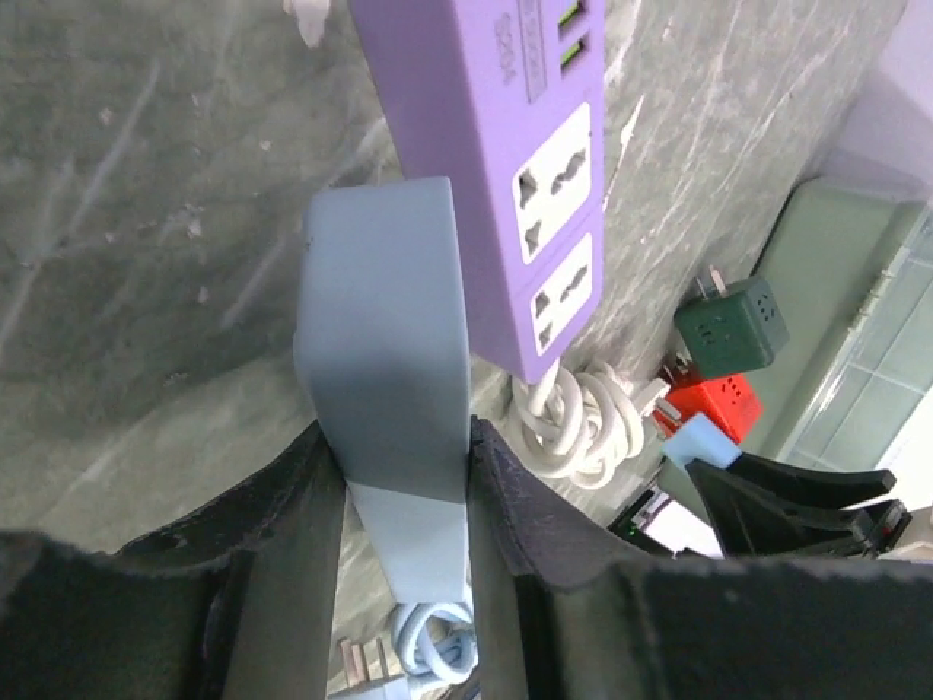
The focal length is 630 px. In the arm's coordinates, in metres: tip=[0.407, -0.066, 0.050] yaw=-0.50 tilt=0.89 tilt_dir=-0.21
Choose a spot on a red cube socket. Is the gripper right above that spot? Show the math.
Red cube socket: at (722, 400)
Spot straight below the gripper: (298, 356)
Gap right in the image ≈ 0.348 m
Gap up in the image ≈ -0.226 m
Image right, in the arm's axes = (cos(yaw), sin(yaw)) = (cos(-0.50), sin(-0.50)) = (0.878, -0.479)
Image up, in the arm's axes = (-sin(yaw), cos(yaw)) = (0.479, 0.878)
Move = gap right * image right + gap up * image up = 0.348 * (0.878, -0.479) + (-0.226) * (0.479, 0.878) = (0.197, -0.365) m
Goal = tip + move = (0.407, -0.066) + (0.197, -0.365) = (0.604, -0.431) m
Length of the move = sqrt(0.197^2 + (-0.365)^2) = 0.415 m
Lined up (within 0.02 m)? 0.415 >= 0.02, so no
